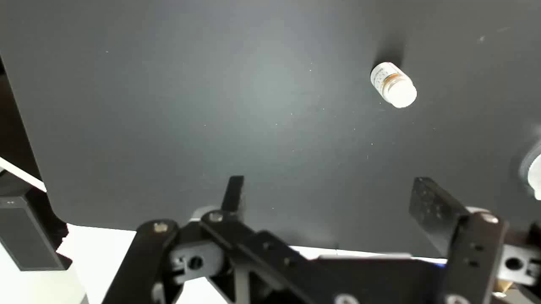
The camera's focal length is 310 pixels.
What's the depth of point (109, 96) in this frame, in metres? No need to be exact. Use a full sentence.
Measured from the camera, point (109, 96) is 0.62 m away.

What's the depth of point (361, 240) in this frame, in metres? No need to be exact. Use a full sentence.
Measured from the camera, point (361, 240) is 0.83 m away.

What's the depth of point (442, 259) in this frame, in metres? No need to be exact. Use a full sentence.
Measured from the camera, point (442, 259) is 0.88 m away.

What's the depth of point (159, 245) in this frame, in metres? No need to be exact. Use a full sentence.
Measured from the camera, point (159, 245) is 0.10 m away.

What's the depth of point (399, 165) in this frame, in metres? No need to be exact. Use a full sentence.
Measured from the camera, point (399, 165) is 0.70 m away.

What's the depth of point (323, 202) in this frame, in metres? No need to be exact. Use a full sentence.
Measured from the camera, point (323, 202) is 0.76 m away.

